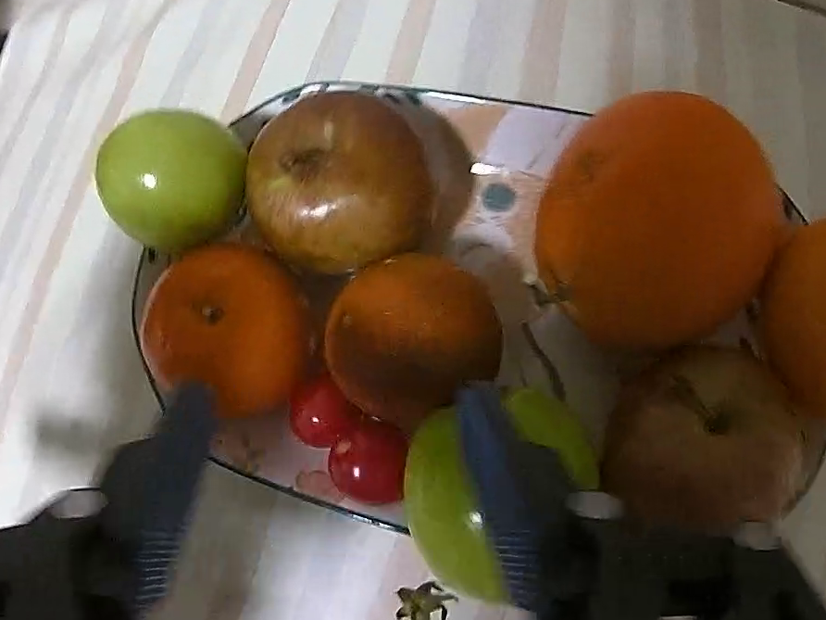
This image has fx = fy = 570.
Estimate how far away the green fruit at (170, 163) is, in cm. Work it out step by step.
True size ~ 5.2 cm
Endpoints: (163, 251), (175, 110)
Size in pixels = sqrt((175 - 163)**2 + (251 - 110)**2) = 142 px
Depth = focal length * true size / size in pixels = 570 * 5.2 / 142 = 20.9 cm
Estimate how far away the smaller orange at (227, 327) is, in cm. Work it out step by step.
True size ~ 6.0 cm
Endpoints: (152, 290), (307, 366)
Size in pixels = sqrt((307 - 152)**2 + (366 - 290)**2) = 173 px
Depth = focal length * true size / size in pixels = 570 * 6.0 / 173 = 19.8 cm
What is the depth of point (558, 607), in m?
0.07
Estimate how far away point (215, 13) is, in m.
0.31
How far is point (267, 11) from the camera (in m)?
0.30
